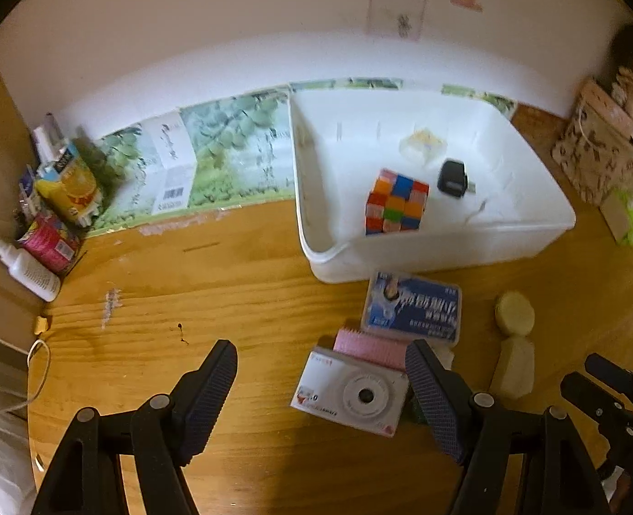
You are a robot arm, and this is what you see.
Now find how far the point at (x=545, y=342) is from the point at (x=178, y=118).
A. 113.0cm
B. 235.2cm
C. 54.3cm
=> C.
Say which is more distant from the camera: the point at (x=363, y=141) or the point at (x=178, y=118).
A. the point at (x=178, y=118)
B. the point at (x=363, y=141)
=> B.
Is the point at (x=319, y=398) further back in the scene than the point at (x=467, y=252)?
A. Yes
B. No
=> B.
